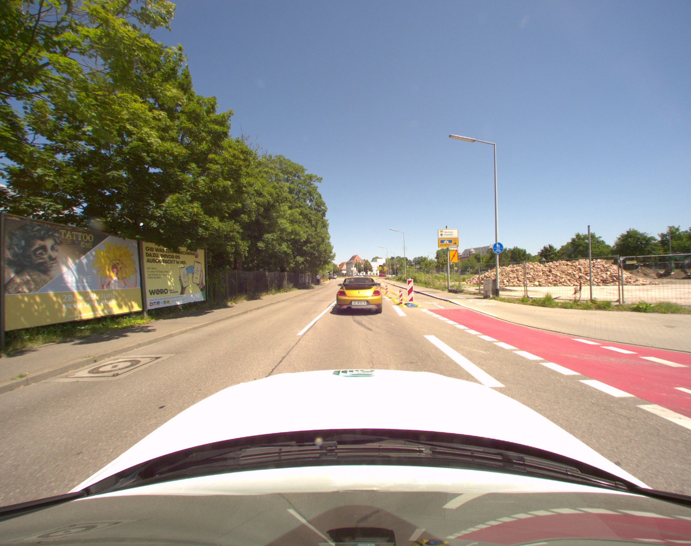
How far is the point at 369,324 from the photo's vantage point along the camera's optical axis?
26.3 ft

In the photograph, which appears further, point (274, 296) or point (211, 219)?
point (274, 296)

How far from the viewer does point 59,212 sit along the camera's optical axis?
8.28 metres

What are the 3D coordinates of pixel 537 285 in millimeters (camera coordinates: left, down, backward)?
(-16528, 1226, -22869)

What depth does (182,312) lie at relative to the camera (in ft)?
36.3

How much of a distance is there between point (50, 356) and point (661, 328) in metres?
14.3

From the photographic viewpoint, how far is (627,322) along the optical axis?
7573 millimetres

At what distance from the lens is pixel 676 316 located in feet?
27.0

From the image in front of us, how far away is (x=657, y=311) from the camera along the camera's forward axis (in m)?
8.98

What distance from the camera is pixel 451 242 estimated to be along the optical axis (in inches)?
780

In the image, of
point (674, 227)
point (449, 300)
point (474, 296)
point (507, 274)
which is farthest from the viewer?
point (674, 227)

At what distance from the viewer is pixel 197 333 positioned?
761 cm

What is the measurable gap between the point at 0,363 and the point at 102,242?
451cm

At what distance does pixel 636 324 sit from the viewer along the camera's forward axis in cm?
732

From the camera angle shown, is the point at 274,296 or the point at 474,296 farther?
the point at 274,296

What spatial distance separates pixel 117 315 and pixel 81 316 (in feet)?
4.26

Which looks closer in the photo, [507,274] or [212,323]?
[212,323]

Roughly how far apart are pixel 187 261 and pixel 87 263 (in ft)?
14.3

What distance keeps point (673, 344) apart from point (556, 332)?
194 centimetres

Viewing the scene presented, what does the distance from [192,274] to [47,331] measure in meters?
5.88

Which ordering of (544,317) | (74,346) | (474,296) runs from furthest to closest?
(474,296) → (544,317) → (74,346)

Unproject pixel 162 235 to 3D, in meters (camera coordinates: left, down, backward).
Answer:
(6.75, -1.27, -9.31)

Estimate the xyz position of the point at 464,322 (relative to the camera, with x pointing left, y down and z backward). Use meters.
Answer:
(-3.66, 1.61, -8.32)
